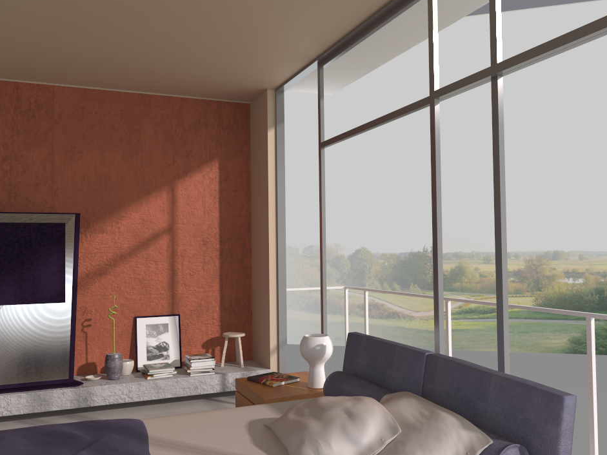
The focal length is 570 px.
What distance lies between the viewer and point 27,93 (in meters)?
5.57

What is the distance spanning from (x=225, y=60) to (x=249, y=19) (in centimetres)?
94

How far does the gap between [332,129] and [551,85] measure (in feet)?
27.2

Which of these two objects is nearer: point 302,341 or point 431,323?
point 302,341

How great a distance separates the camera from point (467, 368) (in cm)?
252

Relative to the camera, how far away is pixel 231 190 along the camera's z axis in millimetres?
6335

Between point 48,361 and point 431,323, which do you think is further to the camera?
point 431,323

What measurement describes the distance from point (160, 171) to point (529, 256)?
17.9 m

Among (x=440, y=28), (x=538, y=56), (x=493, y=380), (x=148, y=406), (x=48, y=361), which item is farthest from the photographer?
(x=148, y=406)

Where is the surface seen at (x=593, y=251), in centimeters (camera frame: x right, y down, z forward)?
(1031, 84, 2035)

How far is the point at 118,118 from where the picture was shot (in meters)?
5.90

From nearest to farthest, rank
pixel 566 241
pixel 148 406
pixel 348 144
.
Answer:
pixel 148 406 < pixel 566 241 < pixel 348 144

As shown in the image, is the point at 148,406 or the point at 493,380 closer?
the point at 493,380

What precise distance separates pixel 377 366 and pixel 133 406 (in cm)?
320

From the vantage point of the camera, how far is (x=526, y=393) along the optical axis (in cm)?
219

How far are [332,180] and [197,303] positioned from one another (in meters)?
17.4

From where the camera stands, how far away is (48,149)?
562 cm

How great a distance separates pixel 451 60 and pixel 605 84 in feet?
17.9

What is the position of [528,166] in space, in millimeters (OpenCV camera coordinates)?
(8288, -2244, 21067)

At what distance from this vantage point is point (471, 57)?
21.8m

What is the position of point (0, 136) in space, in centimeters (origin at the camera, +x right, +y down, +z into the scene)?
(-288, -86, 547)

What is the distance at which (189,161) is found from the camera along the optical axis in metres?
6.17

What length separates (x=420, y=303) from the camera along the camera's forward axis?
21989mm
